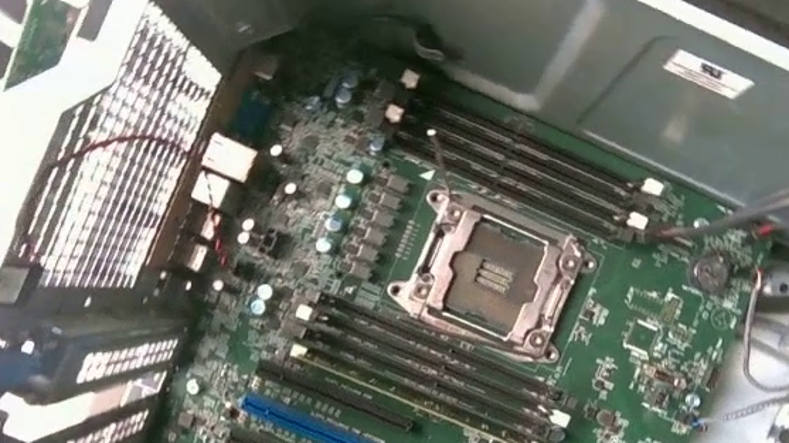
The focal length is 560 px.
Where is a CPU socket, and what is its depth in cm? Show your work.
Pixel: (490, 282)
Opposite edges: (423, 249), (563, 307)
Size in pixels = √((563 - 423)² + (307 - 249)²) = 152 px
Real size ≈ 8.4 cm
Depth = focal length × real size / size in pixels = 560 × 8.4 / 152 = 30.9 cm
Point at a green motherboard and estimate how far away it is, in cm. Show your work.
Pixel: (588, 419)
Opposite edges: (210, 292), (690, 438)
Size in pixels = √((690 - 210)² + (438 - 292)²) = 502 px
Real size ≈ 28.5 cm
Depth = focal length × real size / size in pixels = 560 × 28.5 / 502 = 31.8 cm
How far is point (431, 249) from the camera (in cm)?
31.0
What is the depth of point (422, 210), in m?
0.313
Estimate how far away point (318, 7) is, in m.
0.287
